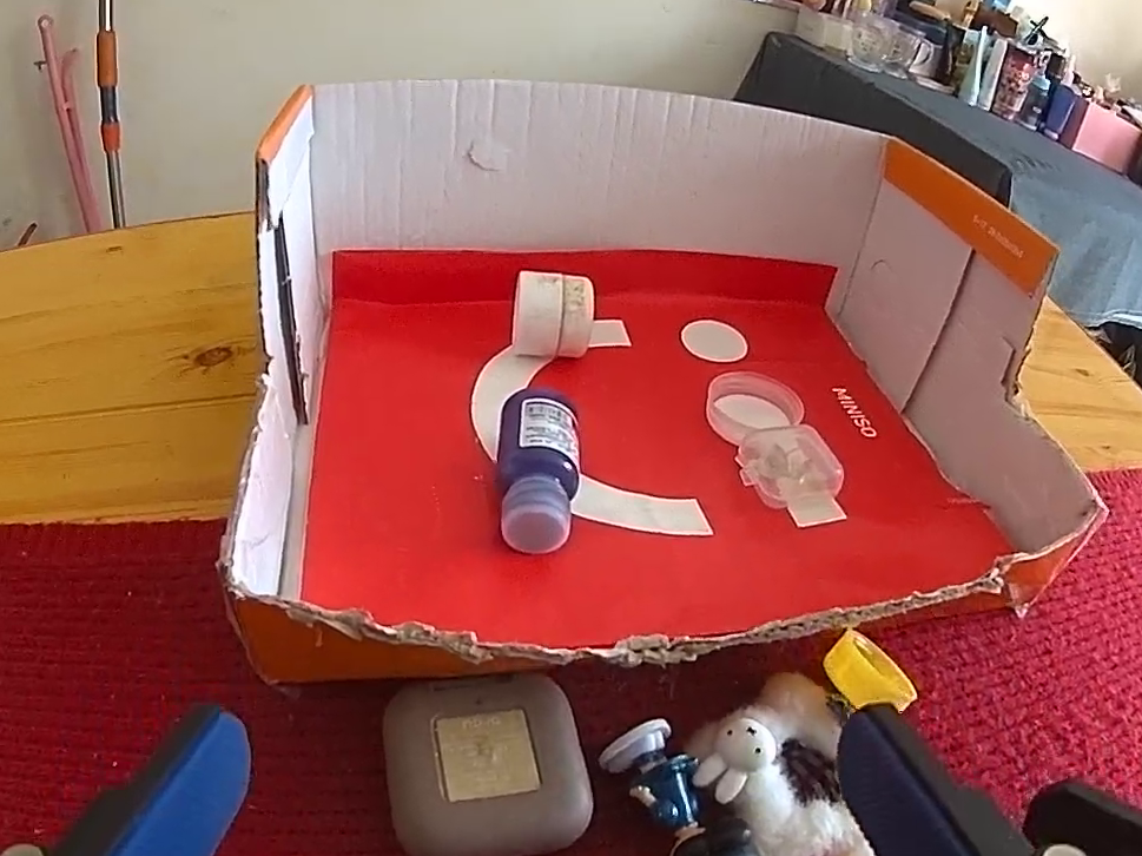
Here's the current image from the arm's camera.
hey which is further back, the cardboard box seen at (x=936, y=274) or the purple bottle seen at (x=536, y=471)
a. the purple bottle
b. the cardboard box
b.
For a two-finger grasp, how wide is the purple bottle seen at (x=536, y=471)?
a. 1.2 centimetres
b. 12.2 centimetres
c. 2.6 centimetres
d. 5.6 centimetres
c.
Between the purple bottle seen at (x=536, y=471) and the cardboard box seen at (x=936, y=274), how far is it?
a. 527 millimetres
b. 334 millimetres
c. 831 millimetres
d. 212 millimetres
d.
